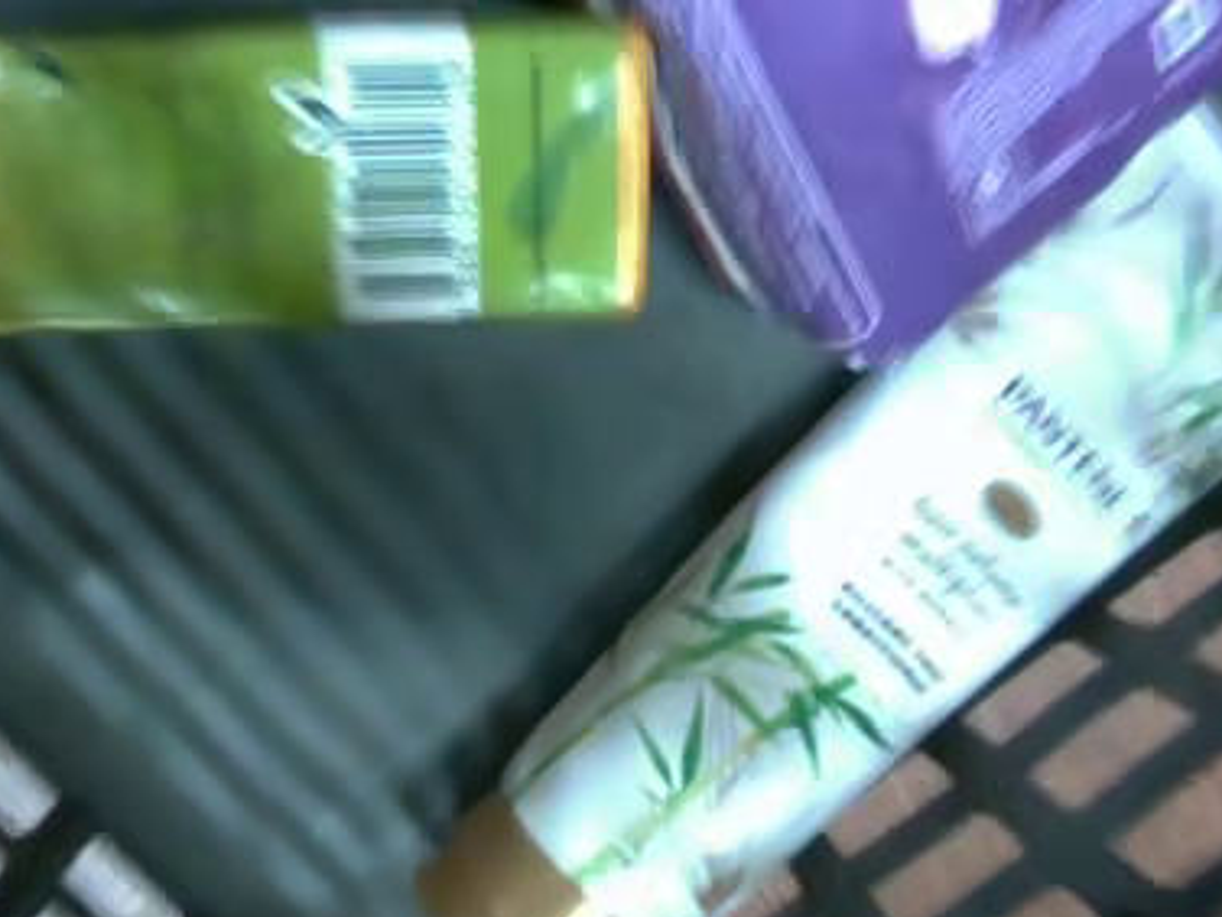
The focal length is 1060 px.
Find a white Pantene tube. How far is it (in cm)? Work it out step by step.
Pixel: (1002, 466)
Edge pixels: (776, 471), (970, 691)
Span in the image = √((970 − 776)² + (691 − 471)²) = 293 px
Real span ≈ 5.9 cm
Depth = focal length × real span ÷ span in the image = 1060 × 5.9 ÷ 293 = 21.3 cm
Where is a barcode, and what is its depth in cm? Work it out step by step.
Pixel: (394, 66)
Edge pixels: (335, 175), (474, 165)
Span in the image = √((474 − 335)² + (175 − 165)²) = 139 px
Real span ≈ 2.0 cm
Depth = focal length × real span ÷ span in the image = 1060 × 2.0 ÷ 139 = 15.3 cm
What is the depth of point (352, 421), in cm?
21.4
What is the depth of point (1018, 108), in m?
0.14
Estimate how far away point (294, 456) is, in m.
0.21
